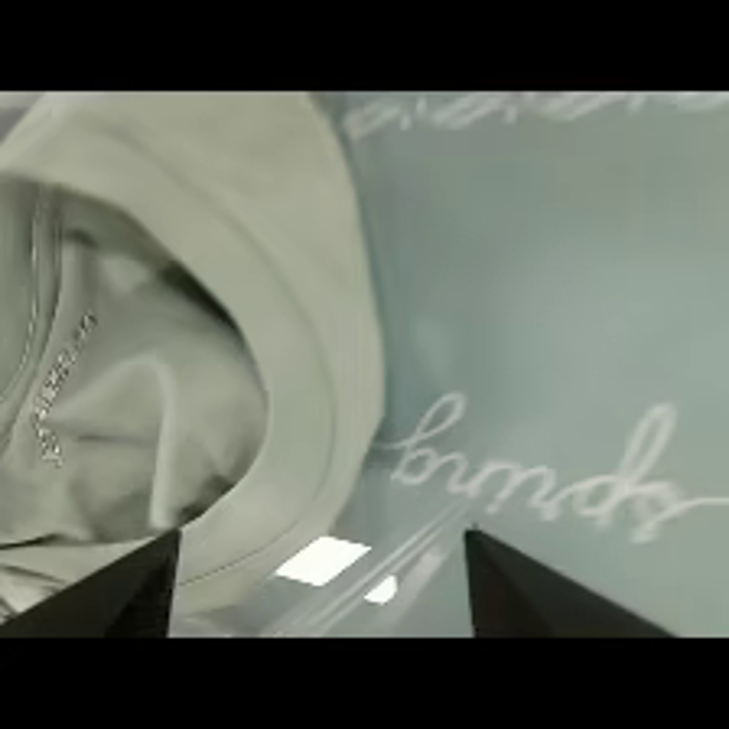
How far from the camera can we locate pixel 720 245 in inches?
8.02

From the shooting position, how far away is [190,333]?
28.9 centimetres

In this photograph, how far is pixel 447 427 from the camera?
262 millimetres

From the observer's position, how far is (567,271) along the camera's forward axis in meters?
0.23

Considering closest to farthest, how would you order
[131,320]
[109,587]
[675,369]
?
[109,587] < [675,369] < [131,320]

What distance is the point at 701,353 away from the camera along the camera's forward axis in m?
0.21

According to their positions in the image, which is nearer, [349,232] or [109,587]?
[109,587]

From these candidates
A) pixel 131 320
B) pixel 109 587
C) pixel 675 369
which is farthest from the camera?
pixel 131 320

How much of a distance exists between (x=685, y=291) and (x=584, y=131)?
5.4cm

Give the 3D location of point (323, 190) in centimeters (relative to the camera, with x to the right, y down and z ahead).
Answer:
(0.3, -7.7, 26.4)

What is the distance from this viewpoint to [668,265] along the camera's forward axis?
0.695 ft

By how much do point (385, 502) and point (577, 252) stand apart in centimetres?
11.6

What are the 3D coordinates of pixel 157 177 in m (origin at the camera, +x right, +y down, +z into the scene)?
(-0.058, -0.085, 0.275)

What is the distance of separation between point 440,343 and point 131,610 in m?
0.14

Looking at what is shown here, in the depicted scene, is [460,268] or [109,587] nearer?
[109,587]

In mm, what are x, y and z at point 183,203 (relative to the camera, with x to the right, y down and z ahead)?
(-48, -75, 274)

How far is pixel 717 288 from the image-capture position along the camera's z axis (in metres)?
0.21

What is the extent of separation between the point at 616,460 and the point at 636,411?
0.67 inches

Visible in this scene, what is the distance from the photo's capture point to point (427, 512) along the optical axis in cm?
27.5

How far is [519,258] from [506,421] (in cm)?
5.4

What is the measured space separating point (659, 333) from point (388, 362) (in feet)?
0.30

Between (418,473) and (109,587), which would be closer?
(109,587)

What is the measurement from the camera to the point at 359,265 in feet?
0.87
